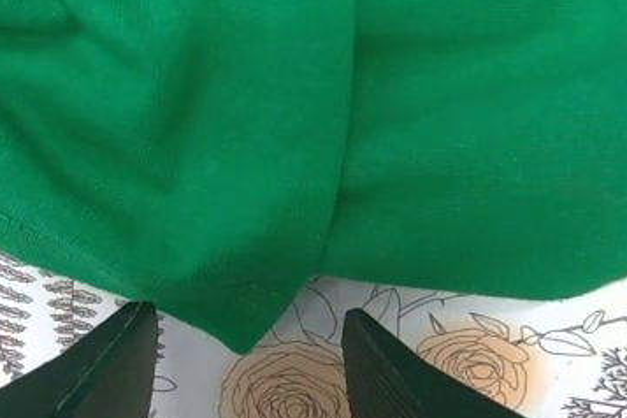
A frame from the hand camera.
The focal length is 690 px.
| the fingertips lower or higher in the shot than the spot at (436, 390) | higher |
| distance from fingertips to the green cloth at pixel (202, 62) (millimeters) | 58 |
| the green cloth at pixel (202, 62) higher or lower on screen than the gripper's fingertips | higher |
